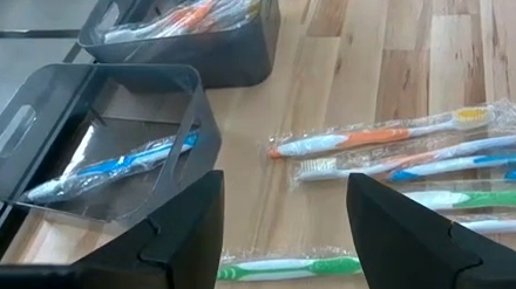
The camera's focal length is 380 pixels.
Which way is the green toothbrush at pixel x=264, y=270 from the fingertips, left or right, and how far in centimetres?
0.2 cm to the left, more or less.

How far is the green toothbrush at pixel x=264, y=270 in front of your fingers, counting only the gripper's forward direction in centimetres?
The green toothbrush at pixel x=264, y=270 is 13.1 cm ahead.

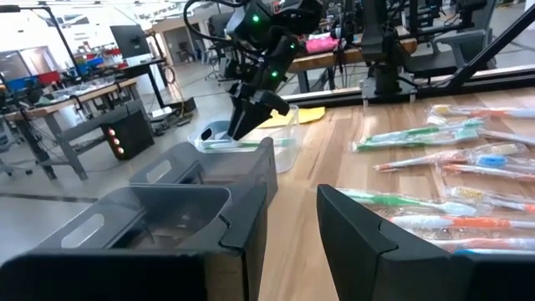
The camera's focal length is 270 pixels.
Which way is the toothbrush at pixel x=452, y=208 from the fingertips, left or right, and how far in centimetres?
20.7 cm to the right, more or less.

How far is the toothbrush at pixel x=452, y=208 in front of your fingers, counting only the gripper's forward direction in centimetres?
The toothbrush at pixel x=452, y=208 is 18.2 cm ahead.

